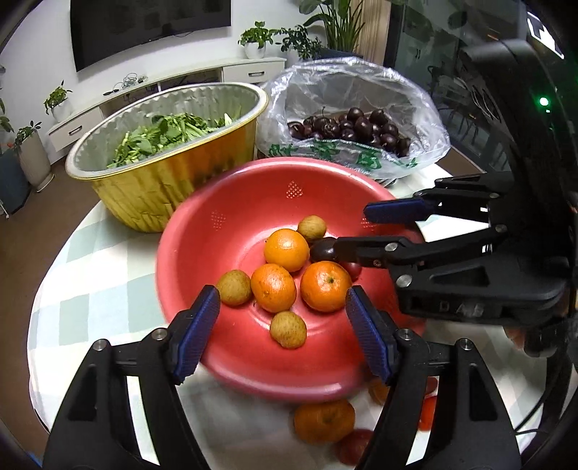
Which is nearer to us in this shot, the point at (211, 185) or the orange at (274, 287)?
The orange at (274, 287) is closer to the camera.
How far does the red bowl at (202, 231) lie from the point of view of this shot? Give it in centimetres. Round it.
It's about 17 cm away.
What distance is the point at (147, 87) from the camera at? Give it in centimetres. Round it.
Depth: 130 cm.
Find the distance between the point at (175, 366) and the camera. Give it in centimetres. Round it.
About 6 cm from the camera.
